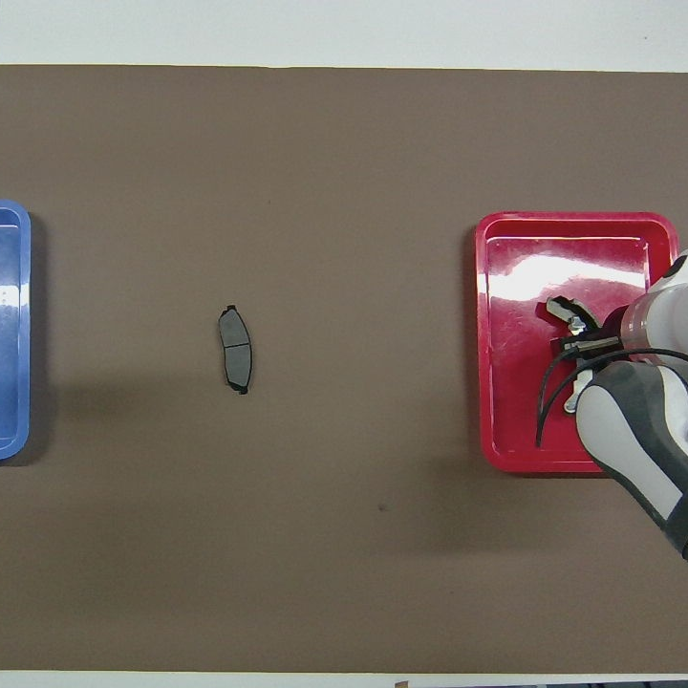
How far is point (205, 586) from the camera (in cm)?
82.1
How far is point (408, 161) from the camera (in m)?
0.89
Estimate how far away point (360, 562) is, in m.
0.82
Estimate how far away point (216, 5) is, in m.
0.92
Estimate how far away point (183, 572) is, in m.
0.82
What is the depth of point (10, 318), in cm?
85.4
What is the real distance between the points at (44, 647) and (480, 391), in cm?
63.5
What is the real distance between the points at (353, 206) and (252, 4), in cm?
32.2
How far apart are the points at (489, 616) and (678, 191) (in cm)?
61.5
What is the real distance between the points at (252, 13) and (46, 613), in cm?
84.5
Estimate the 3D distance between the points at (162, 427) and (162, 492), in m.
0.08
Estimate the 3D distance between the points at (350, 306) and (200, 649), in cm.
47.4
